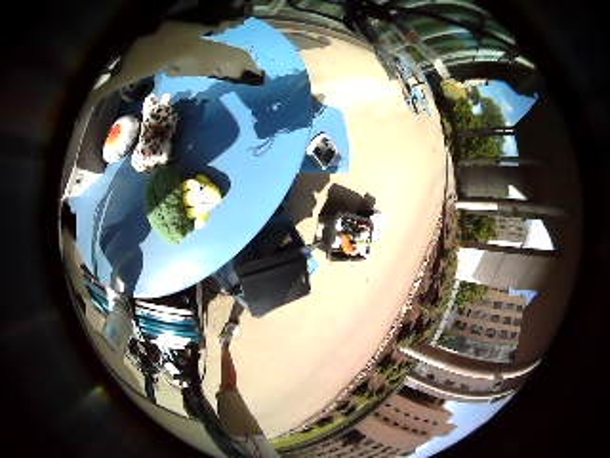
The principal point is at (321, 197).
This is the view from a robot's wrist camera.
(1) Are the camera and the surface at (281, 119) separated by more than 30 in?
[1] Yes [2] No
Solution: [2] No
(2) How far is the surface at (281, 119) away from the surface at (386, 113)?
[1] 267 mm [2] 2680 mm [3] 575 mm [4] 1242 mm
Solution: [2] 2680 mm
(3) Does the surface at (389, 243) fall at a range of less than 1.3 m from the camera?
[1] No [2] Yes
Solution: [1] No
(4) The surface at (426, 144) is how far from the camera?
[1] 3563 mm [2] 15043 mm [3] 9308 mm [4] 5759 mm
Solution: [1] 3563 mm
